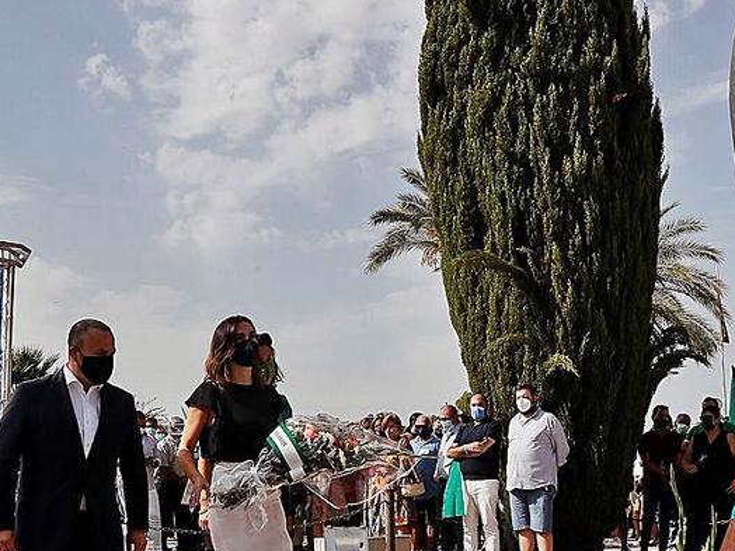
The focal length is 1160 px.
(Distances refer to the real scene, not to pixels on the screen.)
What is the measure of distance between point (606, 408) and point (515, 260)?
2.03m

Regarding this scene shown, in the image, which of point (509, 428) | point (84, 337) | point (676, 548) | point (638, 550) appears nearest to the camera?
point (676, 548)

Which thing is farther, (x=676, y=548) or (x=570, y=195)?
(x=570, y=195)

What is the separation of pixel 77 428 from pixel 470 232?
9235 millimetres

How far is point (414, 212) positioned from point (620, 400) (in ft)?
47.6

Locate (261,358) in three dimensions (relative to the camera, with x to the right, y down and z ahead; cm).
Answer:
(-50, 40, 569)

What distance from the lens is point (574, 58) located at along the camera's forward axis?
43.6 ft

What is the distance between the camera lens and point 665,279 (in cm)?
2710

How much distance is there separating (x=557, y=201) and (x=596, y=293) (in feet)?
3.80

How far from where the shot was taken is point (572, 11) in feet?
43.4

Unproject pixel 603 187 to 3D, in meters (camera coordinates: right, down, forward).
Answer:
(2.71, -1.02, 13.07)

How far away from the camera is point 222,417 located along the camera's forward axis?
17.8ft

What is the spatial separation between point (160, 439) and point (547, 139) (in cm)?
674

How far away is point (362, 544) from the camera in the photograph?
40.7 ft

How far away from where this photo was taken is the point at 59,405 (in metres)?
5.10

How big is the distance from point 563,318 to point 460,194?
6.54 feet

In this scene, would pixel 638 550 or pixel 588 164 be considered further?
pixel 638 550

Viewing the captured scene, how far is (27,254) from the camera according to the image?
15801 millimetres

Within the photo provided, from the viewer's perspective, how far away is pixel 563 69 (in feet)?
43.6

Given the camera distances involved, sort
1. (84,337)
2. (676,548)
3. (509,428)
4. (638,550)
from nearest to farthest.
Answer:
1. (676,548)
2. (84,337)
3. (509,428)
4. (638,550)

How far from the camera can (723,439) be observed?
12.7 metres

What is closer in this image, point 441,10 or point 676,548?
point 676,548

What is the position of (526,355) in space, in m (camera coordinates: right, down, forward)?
(1.83, 0.91, 13.14)
